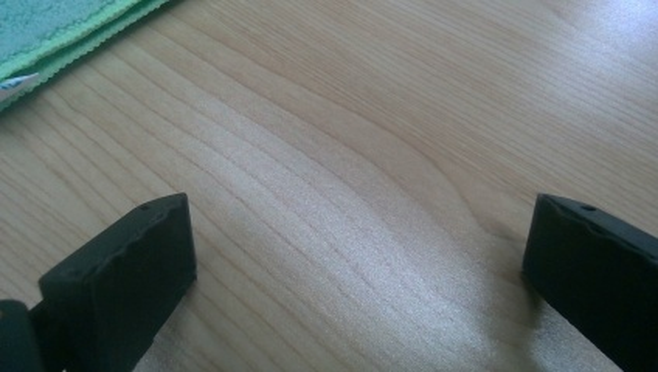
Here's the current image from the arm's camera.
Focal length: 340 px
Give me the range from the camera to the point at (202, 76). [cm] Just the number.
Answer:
12.8
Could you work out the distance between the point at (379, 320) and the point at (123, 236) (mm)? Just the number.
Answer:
64
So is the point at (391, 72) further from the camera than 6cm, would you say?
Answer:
Yes.
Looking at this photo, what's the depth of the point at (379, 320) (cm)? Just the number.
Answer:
9.0
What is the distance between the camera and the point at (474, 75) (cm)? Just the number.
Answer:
12.9
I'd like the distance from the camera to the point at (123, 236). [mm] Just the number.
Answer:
64
